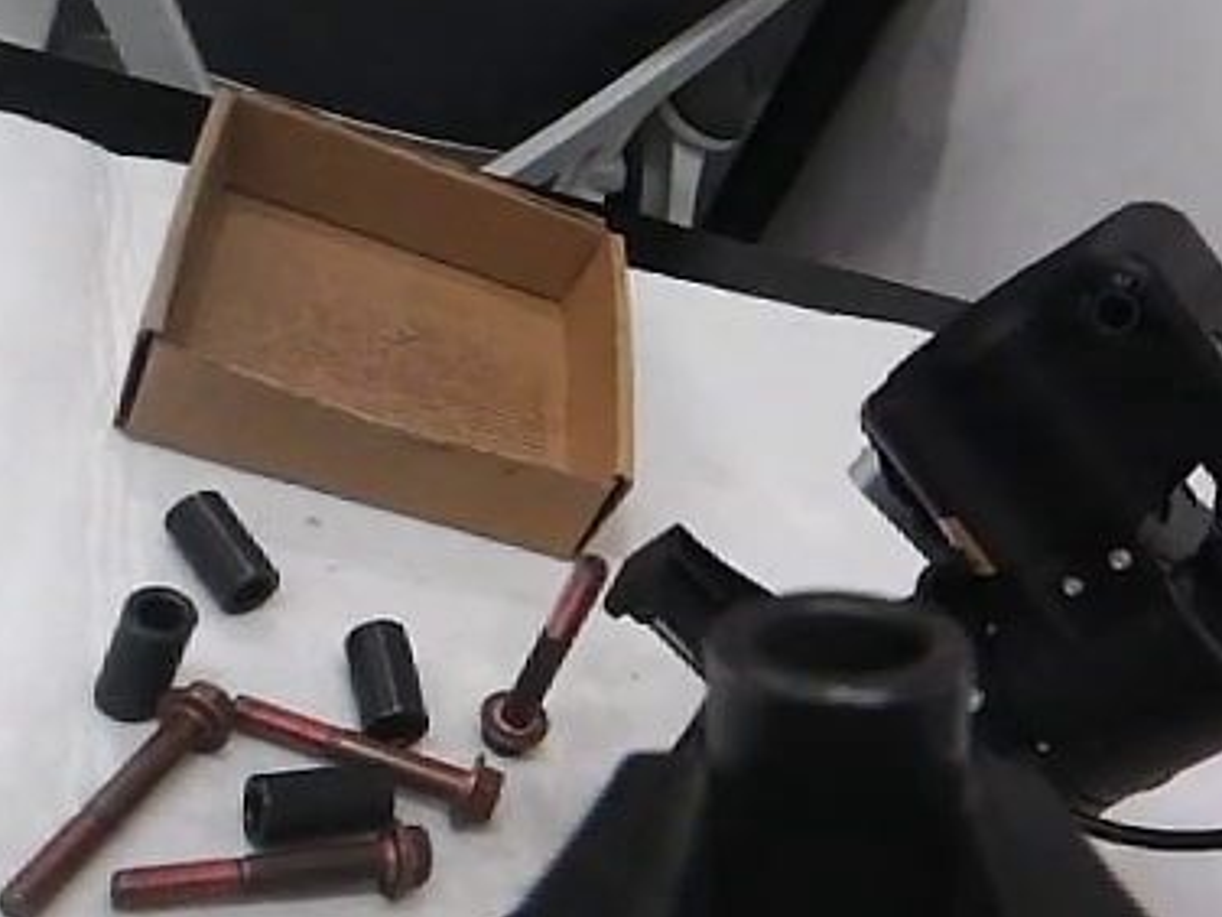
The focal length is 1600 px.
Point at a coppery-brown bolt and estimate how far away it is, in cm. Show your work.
Location: (394, 863)
Edge pixels: (114, 875), (429, 861)
Apparent size = √((429 − 114)² + (875 − 861)²) = 315 px
Physical size ≈ 7.2 cm
Distance from the camera = focal length × physical size ÷ apparent size = 1600 × 7.2 ÷ 315 = 36.6 cm
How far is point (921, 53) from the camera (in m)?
1.625
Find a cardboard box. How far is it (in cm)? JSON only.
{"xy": [378, 326], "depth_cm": 57.7}
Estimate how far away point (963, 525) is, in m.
0.340
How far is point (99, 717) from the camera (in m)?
0.407
